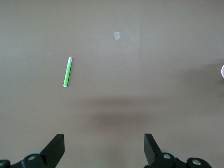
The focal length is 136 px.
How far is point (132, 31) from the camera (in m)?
0.537
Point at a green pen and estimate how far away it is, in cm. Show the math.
Position in the image: (67, 72)
Endpoints: (64, 87), (70, 57)
Apparent size = √((70 − 64)² + (87 − 57)²) = 31 px
True size ≈ 13.1 cm
Distance = focal length × true size ÷ apparent size = 136 × 13.1 ÷ 31 = 57.5 cm
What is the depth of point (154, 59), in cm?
54.6
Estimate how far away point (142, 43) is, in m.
0.541
